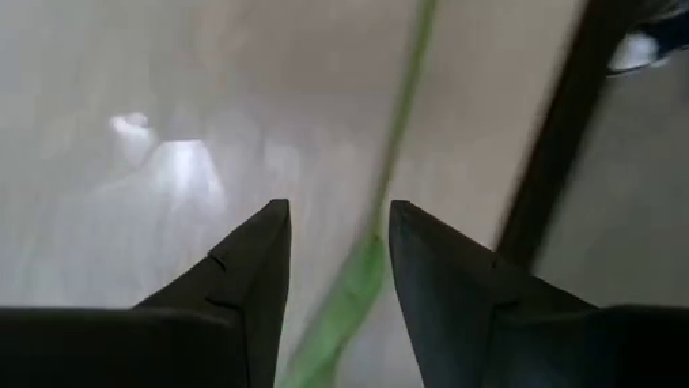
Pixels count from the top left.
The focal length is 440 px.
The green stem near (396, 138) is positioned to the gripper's right.
